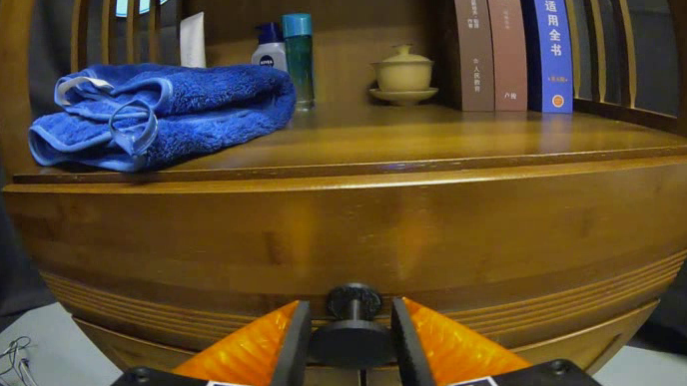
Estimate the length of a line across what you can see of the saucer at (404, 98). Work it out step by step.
Physical size ≈ 7.4 cm
Edges: (373, 96), (432, 96)
Size in the image = 432 − 373 = 59 px
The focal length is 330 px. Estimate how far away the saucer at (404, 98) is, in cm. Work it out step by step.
Distance from the camera = focal length × physical size ÷ size in the image = 330 × 7.4 ÷ 59 = 41.4 cm
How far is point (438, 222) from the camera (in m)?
0.124
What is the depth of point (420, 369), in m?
0.079
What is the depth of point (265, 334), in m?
0.102
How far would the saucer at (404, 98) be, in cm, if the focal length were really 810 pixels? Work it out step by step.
Distance from the camera = focal length × physical size ÷ size in the image = 810 × 7.4 ÷ 59 = 101.6 cm
